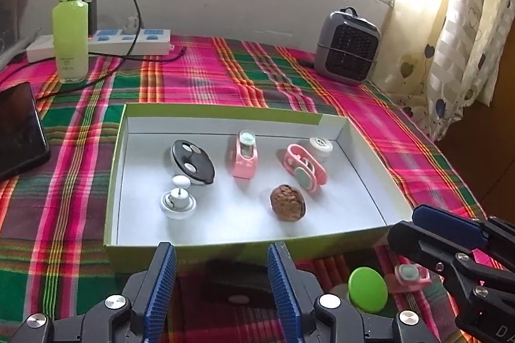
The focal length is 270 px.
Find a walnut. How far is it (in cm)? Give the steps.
Pixel: (286, 199)
Edge pixels: (279, 186), (296, 220)
Apparent span = √((296 − 279)² + (220 − 186)²) = 38 px
Real span ≈ 2.9 cm
Depth = focal length × real span / apparent span = 270 × 2.9 / 38 = 20.6 cm
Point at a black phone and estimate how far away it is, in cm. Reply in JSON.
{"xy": [13, 139], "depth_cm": 21.1}
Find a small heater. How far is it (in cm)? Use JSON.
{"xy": [348, 45], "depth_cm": 40.9}
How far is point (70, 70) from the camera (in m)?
0.298
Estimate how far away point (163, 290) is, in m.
0.093
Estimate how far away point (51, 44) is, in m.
0.356
